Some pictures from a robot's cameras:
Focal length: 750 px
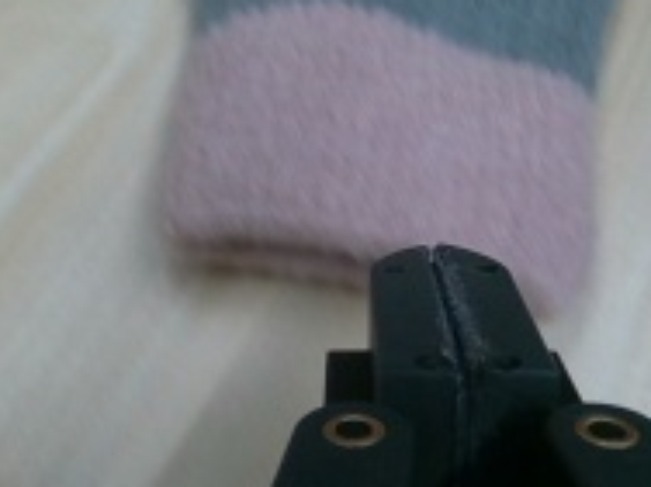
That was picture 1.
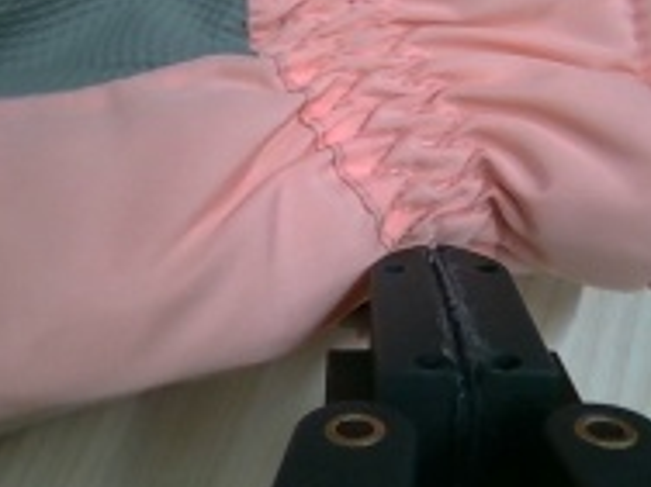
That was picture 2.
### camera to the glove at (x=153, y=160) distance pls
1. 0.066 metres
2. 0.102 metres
2

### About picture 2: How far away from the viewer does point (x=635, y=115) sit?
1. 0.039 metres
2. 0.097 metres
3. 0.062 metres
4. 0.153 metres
2

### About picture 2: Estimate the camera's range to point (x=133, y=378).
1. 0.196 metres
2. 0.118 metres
2

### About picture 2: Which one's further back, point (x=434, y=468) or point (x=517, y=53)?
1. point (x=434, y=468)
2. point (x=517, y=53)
2

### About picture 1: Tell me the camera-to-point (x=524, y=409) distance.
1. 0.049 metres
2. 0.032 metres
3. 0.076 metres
3

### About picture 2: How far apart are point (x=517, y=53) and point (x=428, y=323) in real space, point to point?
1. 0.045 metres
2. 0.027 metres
1

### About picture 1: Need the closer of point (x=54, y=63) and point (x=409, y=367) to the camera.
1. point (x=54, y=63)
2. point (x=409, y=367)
2

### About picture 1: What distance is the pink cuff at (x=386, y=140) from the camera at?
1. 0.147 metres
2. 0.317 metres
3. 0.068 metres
1

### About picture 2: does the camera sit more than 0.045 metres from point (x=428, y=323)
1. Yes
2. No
1

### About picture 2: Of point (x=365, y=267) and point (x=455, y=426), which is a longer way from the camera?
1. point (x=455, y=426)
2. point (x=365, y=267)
2

